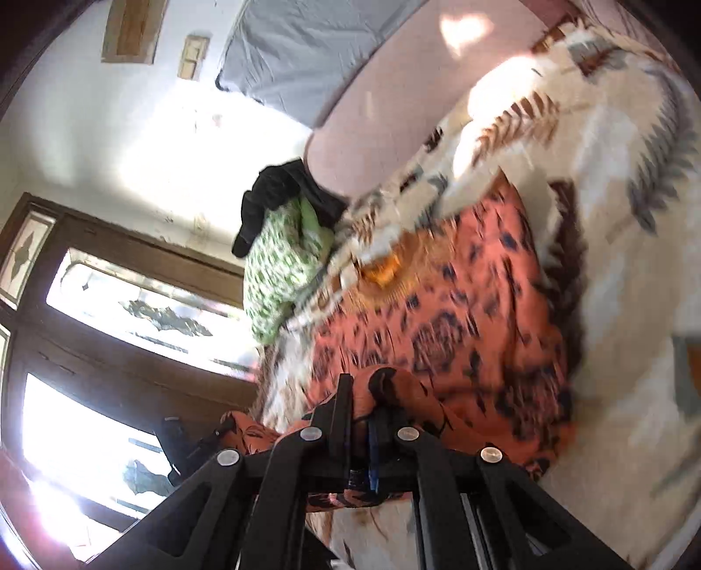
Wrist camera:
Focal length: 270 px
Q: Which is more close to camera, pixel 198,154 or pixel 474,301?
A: pixel 474,301
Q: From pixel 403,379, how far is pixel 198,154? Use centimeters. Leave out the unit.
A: 114.4
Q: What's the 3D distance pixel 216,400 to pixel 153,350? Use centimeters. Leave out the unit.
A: 41.5
